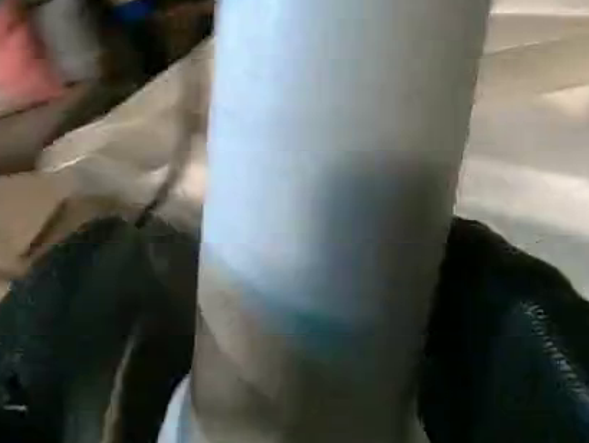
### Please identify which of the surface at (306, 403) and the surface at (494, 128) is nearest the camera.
The surface at (306, 403).

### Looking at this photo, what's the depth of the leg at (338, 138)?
It's roughly 0.063 m from the lens.

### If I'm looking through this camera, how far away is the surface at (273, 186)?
The camera is 0.066 m from the surface at (273, 186).

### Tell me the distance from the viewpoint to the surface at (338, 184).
Its depth is about 0.065 m.

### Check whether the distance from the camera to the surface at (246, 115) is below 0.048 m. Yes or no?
No

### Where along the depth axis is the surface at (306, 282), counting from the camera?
Depth: 0.068 m.

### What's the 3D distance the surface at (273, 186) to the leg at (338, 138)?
The distance is about 0.009 m.

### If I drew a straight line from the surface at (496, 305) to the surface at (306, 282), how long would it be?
My estimate is 0.027 m.

